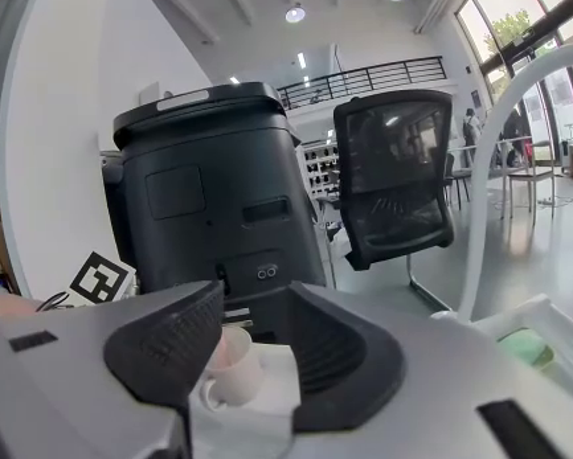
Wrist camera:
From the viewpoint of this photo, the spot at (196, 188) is 0.455 m away.
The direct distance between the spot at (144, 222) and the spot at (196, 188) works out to 0.180 m.
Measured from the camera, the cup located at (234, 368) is 0.236 m away.
